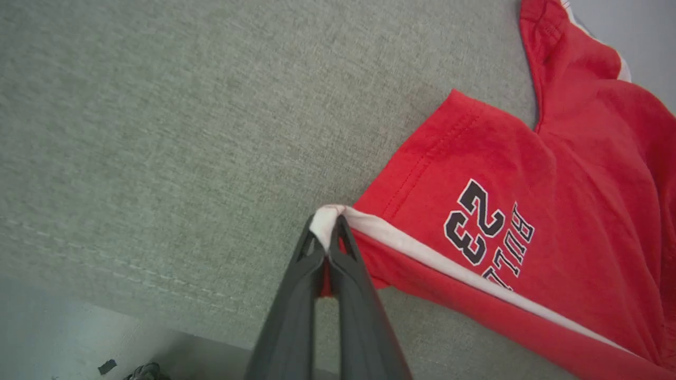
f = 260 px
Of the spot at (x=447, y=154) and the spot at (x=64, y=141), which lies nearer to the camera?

The spot at (x=64, y=141)

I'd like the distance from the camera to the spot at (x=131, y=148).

10.6 centimetres

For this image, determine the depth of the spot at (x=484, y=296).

13.7 centimetres

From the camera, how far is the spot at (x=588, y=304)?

18.4 centimetres

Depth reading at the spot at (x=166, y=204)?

10.9 centimetres

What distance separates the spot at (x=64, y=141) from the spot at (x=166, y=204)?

4.6 centimetres

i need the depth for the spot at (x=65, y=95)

10.1 centimetres

